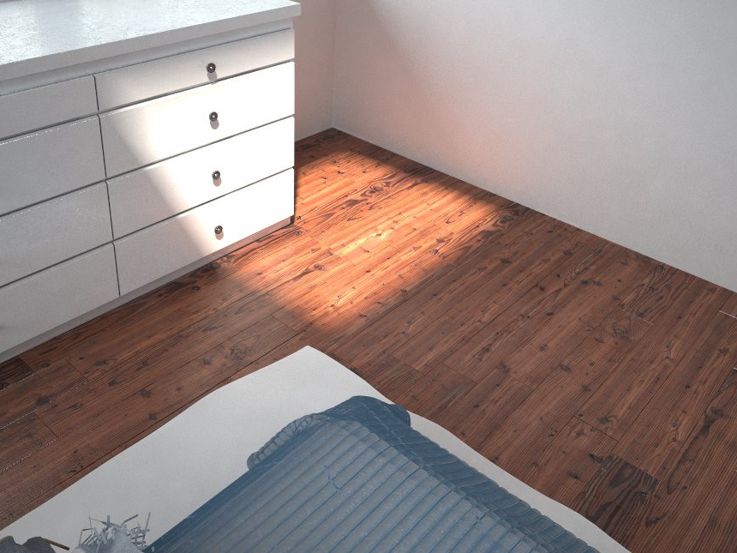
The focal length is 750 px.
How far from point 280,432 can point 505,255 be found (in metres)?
1.32

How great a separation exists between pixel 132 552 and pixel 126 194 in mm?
1184

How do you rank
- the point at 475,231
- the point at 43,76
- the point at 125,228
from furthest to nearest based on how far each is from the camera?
1. the point at 475,231
2. the point at 125,228
3. the point at 43,76

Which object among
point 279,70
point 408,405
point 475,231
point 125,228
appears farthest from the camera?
point 475,231

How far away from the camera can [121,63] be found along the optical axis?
2077 millimetres

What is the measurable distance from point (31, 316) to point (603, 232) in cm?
206

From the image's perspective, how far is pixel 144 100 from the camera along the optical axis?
7.19ft

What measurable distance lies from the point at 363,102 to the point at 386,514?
94.9 inches

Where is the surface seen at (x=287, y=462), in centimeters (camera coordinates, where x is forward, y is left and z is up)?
(161, 16, -37)

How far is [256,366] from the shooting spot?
89.9 inches

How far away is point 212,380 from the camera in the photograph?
2.23 m

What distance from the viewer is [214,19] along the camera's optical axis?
7.35ft

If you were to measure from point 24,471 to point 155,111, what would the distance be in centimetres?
101

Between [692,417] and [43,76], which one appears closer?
[43,76]

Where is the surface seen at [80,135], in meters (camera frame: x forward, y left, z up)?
(2.07, 0.80, 0.39)

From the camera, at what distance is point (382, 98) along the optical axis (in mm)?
3456

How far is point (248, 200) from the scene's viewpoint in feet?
8.78

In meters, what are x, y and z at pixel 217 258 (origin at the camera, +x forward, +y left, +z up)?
(2.73, 0.54, 0.07)

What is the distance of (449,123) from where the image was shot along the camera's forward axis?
3.25m

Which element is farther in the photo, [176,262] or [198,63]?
[176,262]

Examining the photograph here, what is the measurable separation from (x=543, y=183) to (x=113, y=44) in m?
1.79

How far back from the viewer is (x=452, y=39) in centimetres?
305
